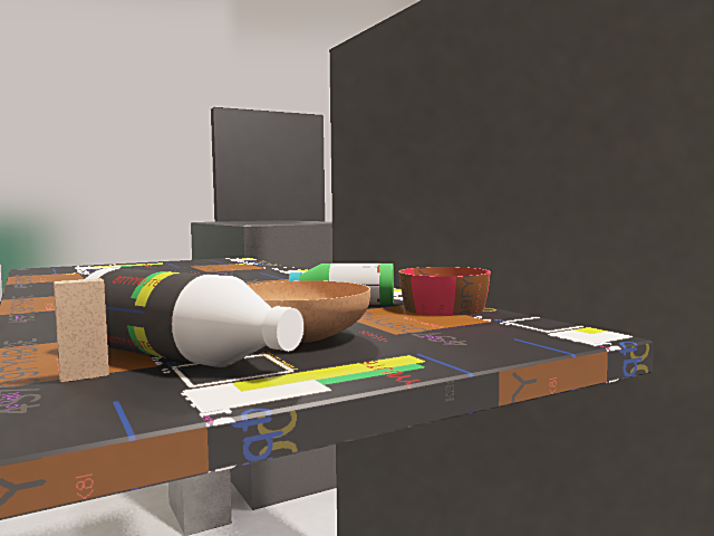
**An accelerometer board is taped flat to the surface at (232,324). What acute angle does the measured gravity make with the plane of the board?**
approx. 9°

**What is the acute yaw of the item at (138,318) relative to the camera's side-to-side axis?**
approx. 32°

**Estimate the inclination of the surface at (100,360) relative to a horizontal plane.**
approx. 90°

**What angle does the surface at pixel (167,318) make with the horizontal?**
approx. 81°

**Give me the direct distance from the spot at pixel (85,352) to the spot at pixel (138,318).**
approx. 46 millimeters

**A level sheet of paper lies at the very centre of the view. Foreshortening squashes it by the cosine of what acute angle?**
approx. 84°

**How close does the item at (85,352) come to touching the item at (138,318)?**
approx. 25 millimeters

